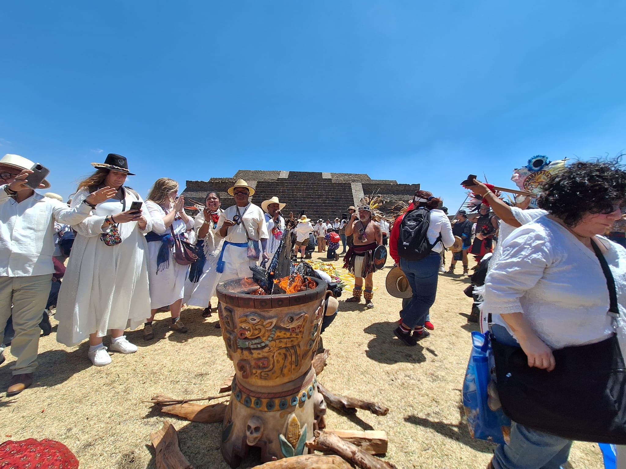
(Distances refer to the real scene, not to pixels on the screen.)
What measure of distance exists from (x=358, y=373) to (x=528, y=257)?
191cm

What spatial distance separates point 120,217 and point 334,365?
2.44 meters

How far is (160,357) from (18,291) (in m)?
1.29

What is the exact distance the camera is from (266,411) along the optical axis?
145cm

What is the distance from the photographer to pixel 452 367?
255 cm

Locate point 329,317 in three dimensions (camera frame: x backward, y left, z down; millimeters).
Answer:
(-2055, -129, 665)

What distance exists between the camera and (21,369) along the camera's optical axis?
7.03 feet

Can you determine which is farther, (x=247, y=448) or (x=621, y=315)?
(x=247, y=448)

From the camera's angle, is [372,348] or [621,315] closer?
[621,315]

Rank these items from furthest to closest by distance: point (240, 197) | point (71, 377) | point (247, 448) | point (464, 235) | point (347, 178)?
point (347, 178), point (464, 235), point (240, 197), point (71, 377), point (247, 448)

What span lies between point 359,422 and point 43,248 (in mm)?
2944

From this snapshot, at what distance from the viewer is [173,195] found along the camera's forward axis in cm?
323

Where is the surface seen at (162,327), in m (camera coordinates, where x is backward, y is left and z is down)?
(-3.41, 2.01, 1.25)

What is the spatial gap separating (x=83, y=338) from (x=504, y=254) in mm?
3275

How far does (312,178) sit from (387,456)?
102 feet

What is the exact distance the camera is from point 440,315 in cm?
397

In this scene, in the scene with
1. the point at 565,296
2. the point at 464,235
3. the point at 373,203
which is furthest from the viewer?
the point at 464,235

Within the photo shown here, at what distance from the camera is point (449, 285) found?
234 inches

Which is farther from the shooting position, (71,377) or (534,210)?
(71,377)

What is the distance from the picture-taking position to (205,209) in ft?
11.2

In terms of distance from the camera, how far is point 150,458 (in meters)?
1.51

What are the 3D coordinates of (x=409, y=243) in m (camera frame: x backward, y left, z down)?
(-2.81, -1.06, 0.10)

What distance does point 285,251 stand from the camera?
208 cm
